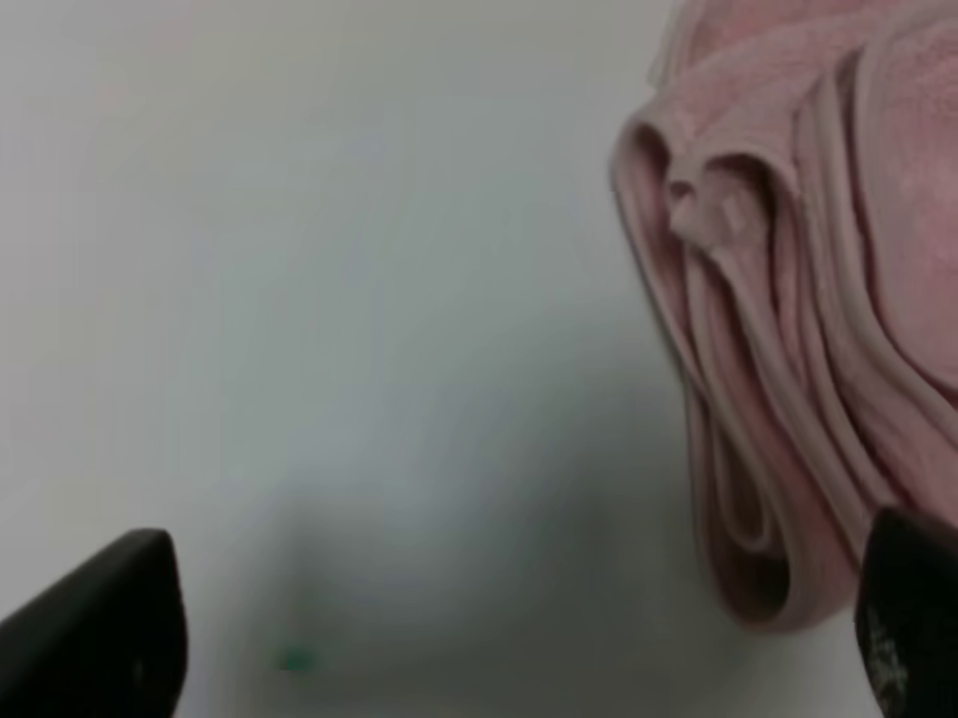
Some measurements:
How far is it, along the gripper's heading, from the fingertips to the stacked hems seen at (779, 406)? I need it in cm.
8.0
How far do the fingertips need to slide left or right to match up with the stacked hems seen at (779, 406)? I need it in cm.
right by 6.2
